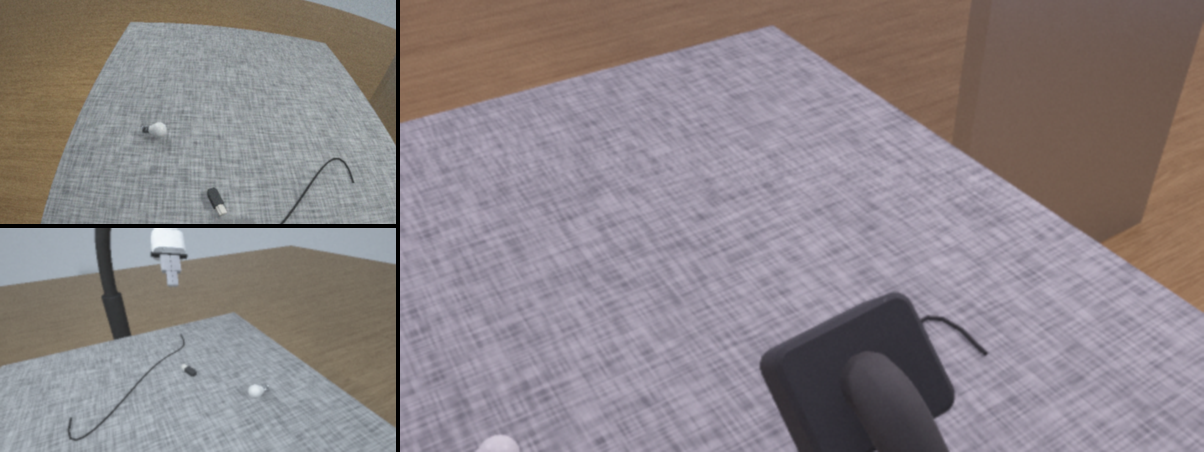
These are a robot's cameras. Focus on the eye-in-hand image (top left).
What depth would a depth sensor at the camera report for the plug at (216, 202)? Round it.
Approximately 35 centimetres
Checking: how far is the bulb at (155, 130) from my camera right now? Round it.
Approximately 44 centimetres
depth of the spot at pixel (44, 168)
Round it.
Approximately 119 centimetres
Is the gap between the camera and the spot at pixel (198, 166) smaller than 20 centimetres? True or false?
False
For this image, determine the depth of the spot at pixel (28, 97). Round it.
Approximately 162 centimetres
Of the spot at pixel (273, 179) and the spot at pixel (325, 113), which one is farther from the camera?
The spot at pixel (325, 113)
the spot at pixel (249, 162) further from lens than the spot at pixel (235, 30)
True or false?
False
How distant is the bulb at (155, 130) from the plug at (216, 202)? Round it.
Approximately 17 centimetres
